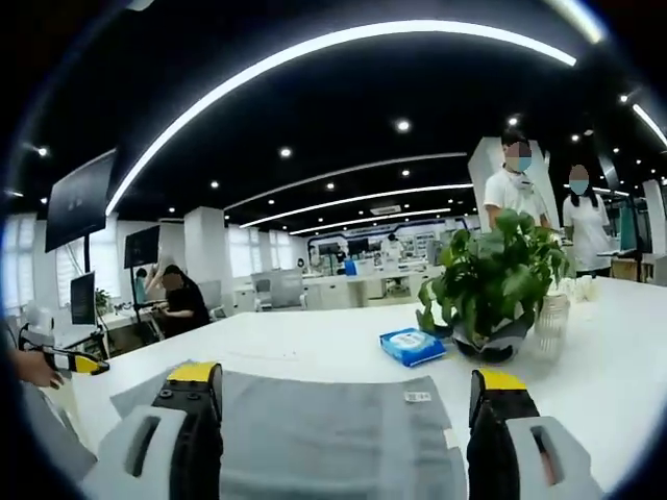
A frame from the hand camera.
Measured in 3D, the distance from the spot at pixel (x=192, y=349) to the spot at pixel (x=290, y=303) is 6.1 feet.
A straight line from the spot at pixel (x=286, y=308) to the spot at pixel (x=326, y=261) would be 10.7 feet long.
The actual distance between the spot at pixel (x=334, y=184) and the spot at pixel (x=263, y=115) is close to 8.4 feet.
